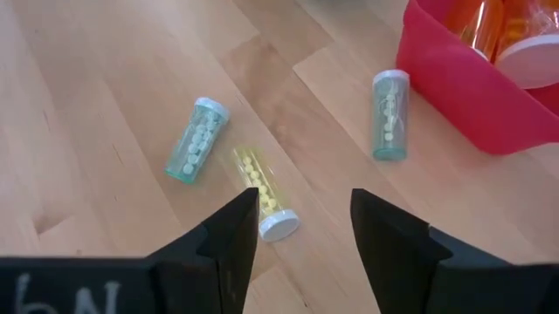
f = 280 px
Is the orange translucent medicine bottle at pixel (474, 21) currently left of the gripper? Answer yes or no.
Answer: No.
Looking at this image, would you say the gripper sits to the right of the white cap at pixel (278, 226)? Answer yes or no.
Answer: Yes.
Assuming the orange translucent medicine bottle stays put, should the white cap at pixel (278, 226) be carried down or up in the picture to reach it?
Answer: up
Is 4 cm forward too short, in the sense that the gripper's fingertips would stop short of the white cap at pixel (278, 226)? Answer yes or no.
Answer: Yes.
